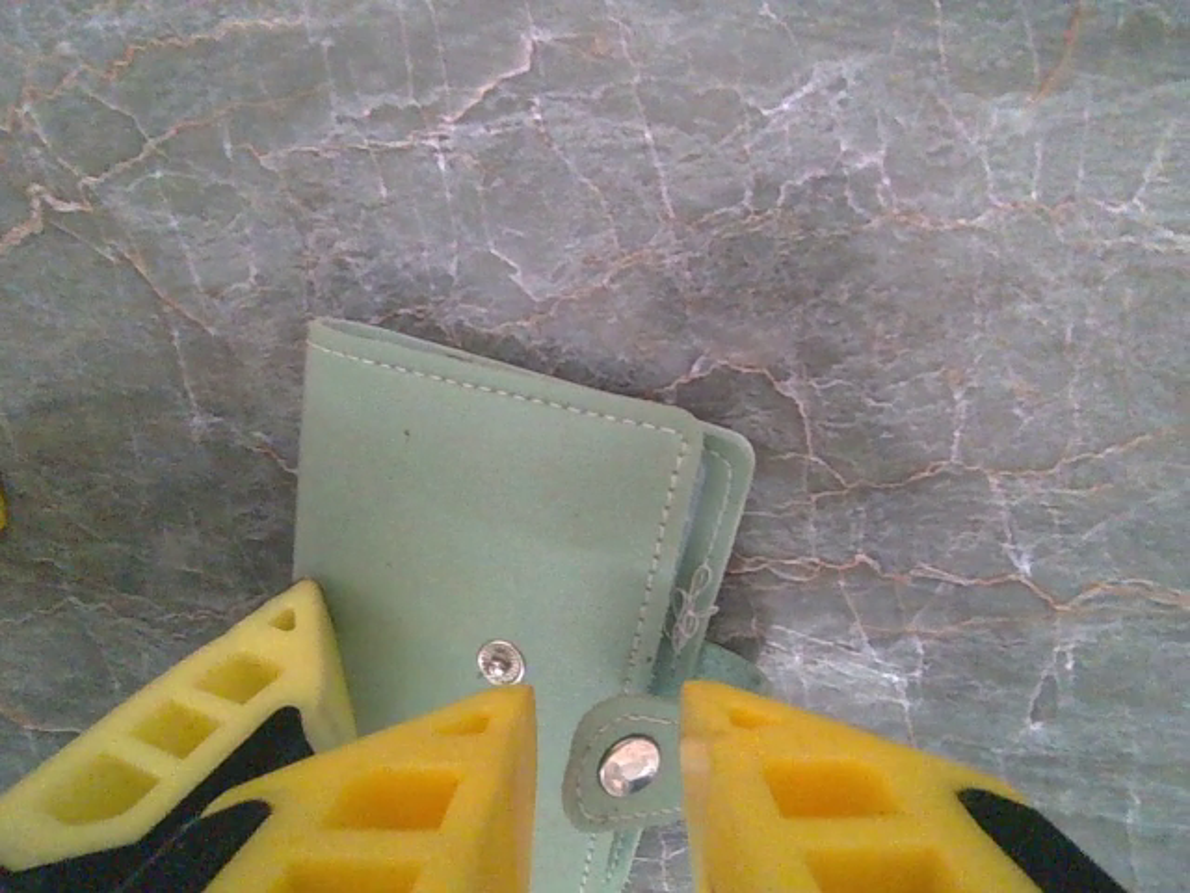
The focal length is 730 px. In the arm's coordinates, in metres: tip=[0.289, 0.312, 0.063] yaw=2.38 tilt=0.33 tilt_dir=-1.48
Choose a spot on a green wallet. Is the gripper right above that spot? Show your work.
Green wallet: at (510, 525)
Going straight down, the gripper lands at: (647, 615)
Offset right in the picture ≈ -0.024 m
Offset up in the picture ≈ 0.013 m
Picture right, in the arm's axes = (cos(yaw), sin(yaw)) = (cos(2.38), sin(2.38)) = (-0.724, 0.690)
Picture up, in the arm's axes = (-sin(yaw), cos(yaw)) = (-0.690, -0.724)
Move = offset right × picture right + offset up × picture up = -0.024 × (-0.724, 0.690) + 0.013 × (-0.690, -0.724) = (0.008, -0.026) m
New position = tip + move = (0.289, 0.312) + (0.008, -0.026) = (0.297, 0.286) m
Length of the move = √(0.008² + (-0.026)²) = 0.027 m
Lined up (within 0.02 m)? 0.027 ≥ 0.02, so no
